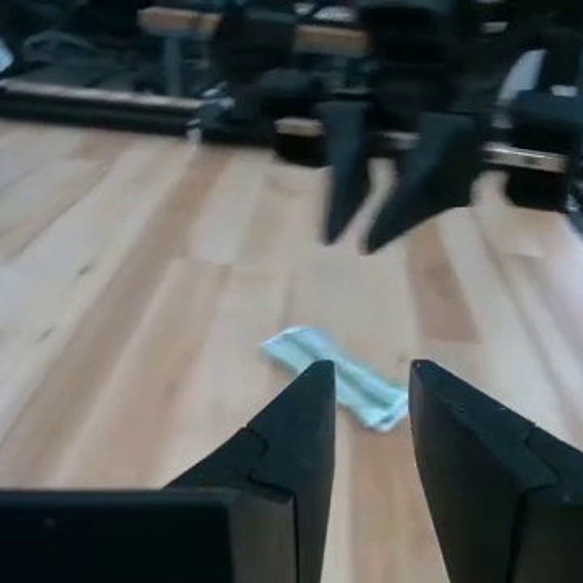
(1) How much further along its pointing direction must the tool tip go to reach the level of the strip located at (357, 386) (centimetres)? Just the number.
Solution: 15.9
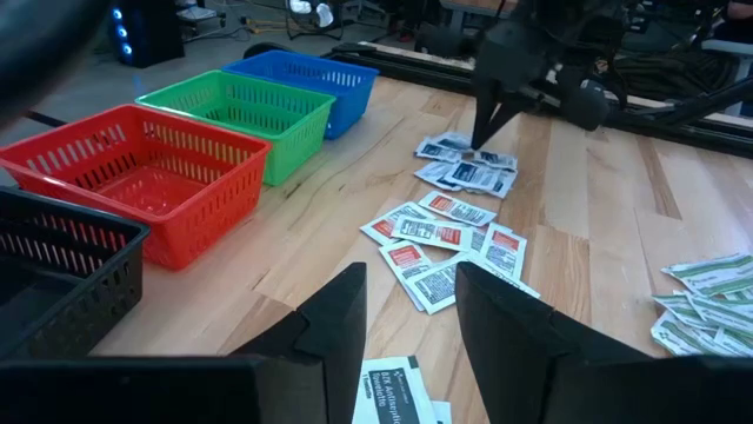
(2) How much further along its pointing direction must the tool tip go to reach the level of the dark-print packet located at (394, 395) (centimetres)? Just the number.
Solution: 5.9
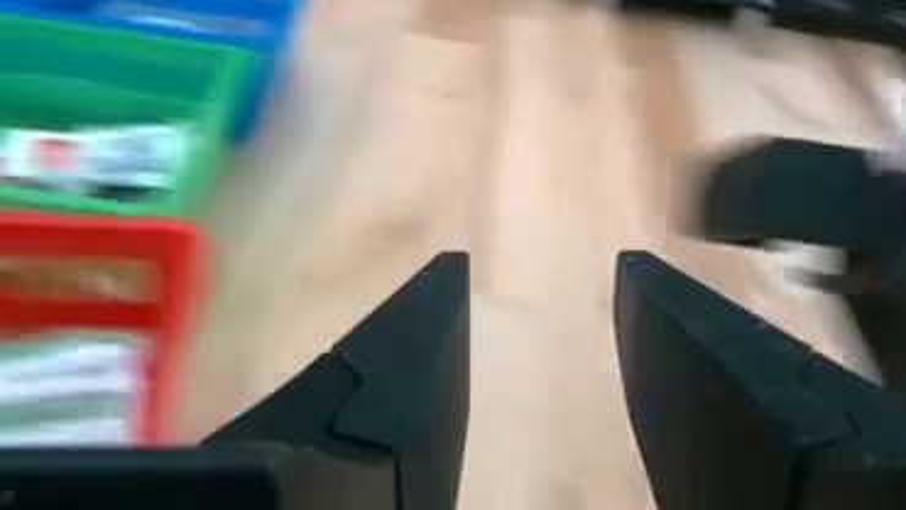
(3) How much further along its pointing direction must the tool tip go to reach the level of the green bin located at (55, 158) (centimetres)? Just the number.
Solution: 18.1
